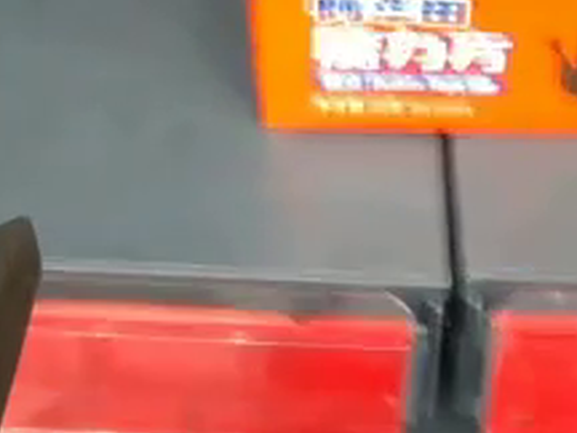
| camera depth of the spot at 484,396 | 23 centimeters |
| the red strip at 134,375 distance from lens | 23 centimeters |
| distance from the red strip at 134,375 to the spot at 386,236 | 8 centimeters |
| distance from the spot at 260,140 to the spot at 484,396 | 10 centimeters |
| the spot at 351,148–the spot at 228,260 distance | 6 centimeters |
